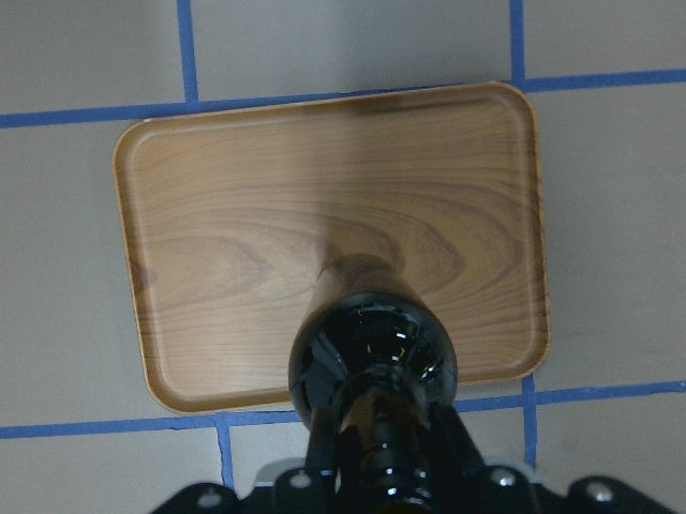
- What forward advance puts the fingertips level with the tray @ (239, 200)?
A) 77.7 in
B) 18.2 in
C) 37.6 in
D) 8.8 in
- D
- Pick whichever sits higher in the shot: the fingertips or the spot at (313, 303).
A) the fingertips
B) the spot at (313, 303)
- B
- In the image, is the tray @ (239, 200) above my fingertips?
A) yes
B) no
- A
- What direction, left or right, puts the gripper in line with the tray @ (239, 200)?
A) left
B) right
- A
